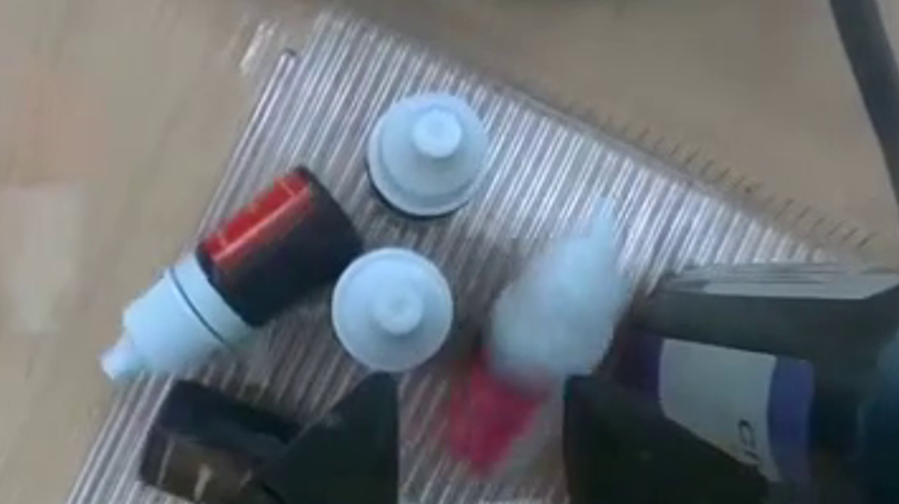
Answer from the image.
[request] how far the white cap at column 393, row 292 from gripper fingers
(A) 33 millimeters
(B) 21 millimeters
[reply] (B)
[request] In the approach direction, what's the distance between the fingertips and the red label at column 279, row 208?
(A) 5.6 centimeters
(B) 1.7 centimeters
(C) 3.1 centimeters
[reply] (C)
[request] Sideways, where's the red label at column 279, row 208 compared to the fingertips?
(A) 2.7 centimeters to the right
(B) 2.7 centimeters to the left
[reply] (B)
